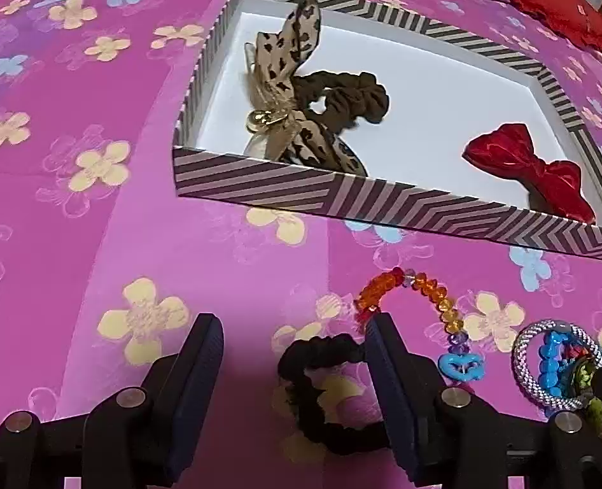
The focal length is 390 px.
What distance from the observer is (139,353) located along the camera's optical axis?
155 millimetres

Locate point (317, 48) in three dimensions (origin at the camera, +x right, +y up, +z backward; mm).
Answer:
(15, 163, -299)

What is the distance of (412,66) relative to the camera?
0.315 metres

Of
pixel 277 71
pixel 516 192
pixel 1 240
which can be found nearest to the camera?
pixel 1 240

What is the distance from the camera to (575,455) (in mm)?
54

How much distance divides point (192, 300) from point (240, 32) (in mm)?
236

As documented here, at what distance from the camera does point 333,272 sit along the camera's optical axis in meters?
0.196

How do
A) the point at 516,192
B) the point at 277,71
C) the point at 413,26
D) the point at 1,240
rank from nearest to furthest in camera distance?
the point at 1,240, the point at 277,71, the point at 516,192, the point at 413,26

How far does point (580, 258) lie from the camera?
0.239 m

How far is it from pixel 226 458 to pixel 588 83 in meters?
0.659

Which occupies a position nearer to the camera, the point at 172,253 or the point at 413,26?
the point at 172,253

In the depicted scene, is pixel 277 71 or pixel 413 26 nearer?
pixel 277 71

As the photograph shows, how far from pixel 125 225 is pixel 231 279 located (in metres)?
0.062

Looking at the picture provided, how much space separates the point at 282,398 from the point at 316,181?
100mm

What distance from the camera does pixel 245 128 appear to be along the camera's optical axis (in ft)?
0.765

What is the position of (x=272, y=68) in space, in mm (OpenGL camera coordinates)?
(-17, 108, -223)

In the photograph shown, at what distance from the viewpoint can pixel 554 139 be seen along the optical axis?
31.5cm

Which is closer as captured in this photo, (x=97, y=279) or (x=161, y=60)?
(x=97, y=279)

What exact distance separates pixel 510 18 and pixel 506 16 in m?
0.011

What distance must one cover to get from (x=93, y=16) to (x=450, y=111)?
0.331 metres

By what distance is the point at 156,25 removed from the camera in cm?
28.5

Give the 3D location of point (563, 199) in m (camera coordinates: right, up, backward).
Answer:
(0.186, 0.029, -0.231)

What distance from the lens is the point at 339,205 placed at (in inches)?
7.88
